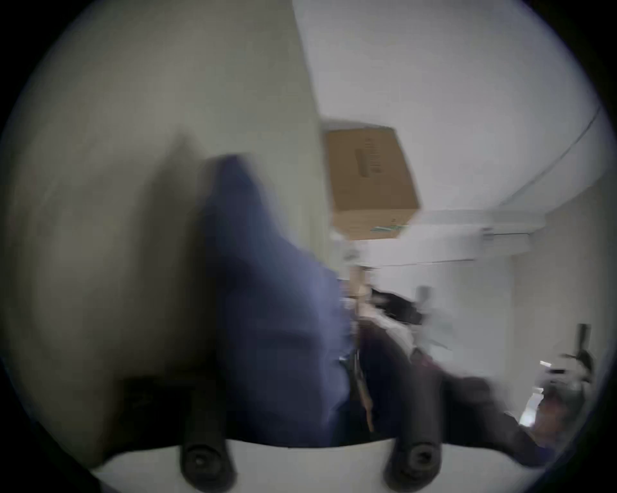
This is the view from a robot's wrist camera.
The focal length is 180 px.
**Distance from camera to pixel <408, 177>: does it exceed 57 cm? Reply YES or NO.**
YES

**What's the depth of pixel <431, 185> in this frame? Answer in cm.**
159.3

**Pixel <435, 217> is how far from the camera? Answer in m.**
2.280

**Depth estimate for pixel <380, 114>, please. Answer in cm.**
87.4

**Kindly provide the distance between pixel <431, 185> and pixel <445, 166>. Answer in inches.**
14.3

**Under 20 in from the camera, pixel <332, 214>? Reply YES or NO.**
NO

